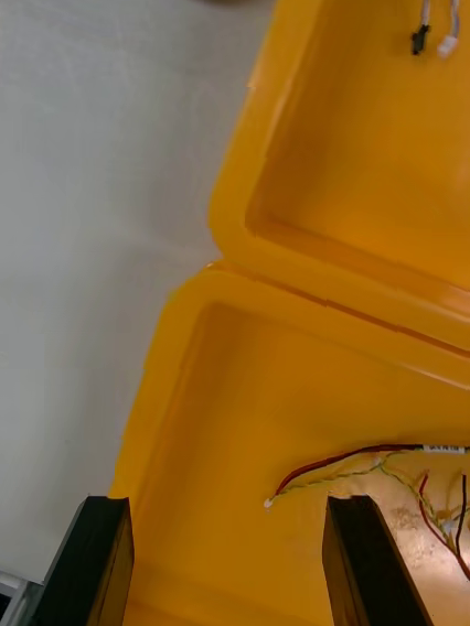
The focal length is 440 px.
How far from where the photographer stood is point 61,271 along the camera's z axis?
0.260 metres

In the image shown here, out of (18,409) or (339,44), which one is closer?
(339,44)

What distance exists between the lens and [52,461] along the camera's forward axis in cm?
30.6

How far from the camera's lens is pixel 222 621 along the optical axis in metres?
0.335

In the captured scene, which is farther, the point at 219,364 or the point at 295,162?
the point at 219,364

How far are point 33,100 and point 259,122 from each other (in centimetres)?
14.2

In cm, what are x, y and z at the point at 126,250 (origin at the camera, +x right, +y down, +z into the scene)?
(-6.4, -3.7, 25.4)

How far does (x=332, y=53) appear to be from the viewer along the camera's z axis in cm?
21.5

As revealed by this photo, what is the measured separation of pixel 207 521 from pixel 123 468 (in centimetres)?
11.5

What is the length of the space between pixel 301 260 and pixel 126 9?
164mm

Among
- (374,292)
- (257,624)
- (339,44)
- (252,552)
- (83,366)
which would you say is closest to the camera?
(374,292)

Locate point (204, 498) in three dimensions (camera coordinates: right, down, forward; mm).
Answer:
(-21, 128, 302)

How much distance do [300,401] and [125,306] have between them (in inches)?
4.85

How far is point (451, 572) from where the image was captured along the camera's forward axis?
11.92 inches

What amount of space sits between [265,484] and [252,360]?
0.293ft

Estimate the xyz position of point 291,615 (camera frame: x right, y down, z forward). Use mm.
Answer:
(42, 224, 327)

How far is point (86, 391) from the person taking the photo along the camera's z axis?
284mm

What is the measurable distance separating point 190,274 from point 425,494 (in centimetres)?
20.7

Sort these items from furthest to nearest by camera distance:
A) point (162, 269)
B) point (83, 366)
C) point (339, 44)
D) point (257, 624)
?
point (257, 624), point (83, 366), point (162, 269), point (339, 44)

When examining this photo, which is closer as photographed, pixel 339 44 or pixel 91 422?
pixel 339 44

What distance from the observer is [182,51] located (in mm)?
223

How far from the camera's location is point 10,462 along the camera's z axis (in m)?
0.311

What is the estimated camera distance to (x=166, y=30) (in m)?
0.220
